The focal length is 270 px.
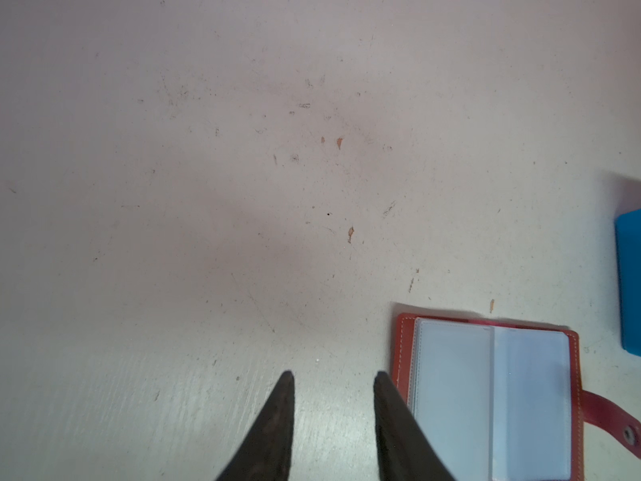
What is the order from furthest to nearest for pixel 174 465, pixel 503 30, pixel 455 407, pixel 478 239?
pixel 503 30, pixel 478 239, pixel 455 407, pixel 174 465

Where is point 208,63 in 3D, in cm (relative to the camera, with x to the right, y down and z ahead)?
(-7.7, -11.4, 18.8)

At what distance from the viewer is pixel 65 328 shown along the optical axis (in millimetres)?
157

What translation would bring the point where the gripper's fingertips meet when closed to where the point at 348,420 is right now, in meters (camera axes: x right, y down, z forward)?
(0.014, 0.059, 0.080)

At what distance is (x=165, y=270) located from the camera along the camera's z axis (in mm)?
168

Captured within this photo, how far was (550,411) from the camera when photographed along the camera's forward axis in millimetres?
192

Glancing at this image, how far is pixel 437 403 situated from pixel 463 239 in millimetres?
112

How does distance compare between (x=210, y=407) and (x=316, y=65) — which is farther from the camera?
(x=316, y=65)

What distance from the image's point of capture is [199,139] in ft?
0.593

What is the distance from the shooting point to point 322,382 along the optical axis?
175mm

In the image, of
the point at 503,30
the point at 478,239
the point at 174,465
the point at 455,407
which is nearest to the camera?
the point at 174,465

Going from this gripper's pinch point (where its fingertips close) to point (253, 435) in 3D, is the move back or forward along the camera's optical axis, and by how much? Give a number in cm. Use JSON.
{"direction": "back", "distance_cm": 2.7}

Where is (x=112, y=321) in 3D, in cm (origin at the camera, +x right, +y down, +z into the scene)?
(-11.8, 4.3, 16.1)

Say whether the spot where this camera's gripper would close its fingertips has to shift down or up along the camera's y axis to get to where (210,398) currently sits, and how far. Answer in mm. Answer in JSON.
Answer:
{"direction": "down", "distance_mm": 38}

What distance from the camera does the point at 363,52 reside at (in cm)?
20.9

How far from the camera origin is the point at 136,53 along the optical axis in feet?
0.593

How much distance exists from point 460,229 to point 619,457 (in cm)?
21.1

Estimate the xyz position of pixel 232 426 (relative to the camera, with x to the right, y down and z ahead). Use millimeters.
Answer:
(-52, 103, 164)

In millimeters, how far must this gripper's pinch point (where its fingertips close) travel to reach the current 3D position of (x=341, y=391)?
92

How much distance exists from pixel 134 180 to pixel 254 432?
16.2cm

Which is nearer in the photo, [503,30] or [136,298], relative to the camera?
[136,298]

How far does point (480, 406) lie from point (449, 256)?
10.1cm

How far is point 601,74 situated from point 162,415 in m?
0.459

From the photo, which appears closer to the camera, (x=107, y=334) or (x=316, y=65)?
(x=107, y=334)

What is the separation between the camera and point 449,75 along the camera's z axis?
22.0cm

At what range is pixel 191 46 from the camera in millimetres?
187

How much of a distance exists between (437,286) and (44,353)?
24.1cm
